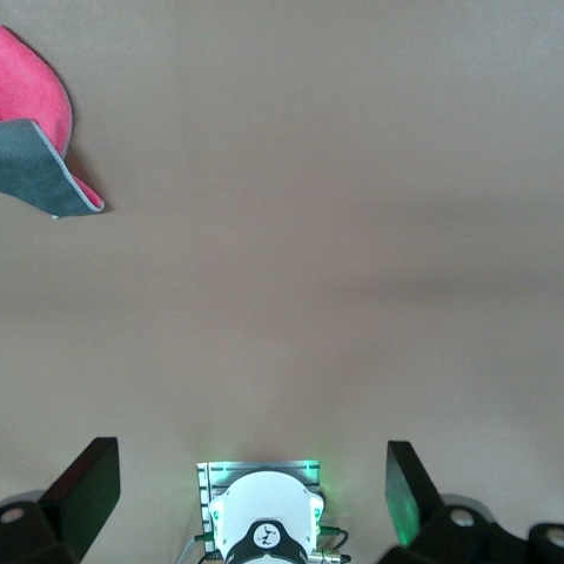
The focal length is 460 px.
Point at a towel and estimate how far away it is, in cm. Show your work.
Pixel: (11, 112)
Opposite edges: (2, 191), (56, 74)
Apparent span = √((56 − 2)² + (191 − 74)²) = 129 px
Physical span ≈ 14.6 cm
Depth = focal length × physical span / apparent span = 460 × 14.6 / 129 = 52.1 cm
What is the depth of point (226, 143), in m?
0.534
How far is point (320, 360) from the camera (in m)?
0.653
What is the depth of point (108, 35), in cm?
48.7
